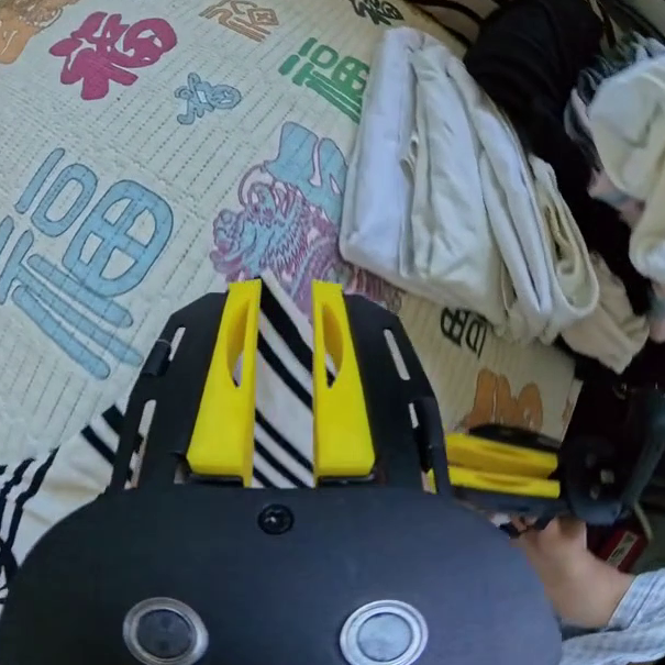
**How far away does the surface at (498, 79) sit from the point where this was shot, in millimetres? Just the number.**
198

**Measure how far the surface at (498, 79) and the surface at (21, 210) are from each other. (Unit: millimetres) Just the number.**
422

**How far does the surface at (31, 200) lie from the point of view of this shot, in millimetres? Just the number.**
144

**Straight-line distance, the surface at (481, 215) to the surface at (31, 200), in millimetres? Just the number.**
344

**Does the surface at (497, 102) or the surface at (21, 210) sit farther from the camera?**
surface at (497, 102)

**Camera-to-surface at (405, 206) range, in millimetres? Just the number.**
229

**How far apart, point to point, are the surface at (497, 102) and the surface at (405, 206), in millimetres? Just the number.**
157

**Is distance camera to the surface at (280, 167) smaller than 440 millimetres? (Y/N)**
Y

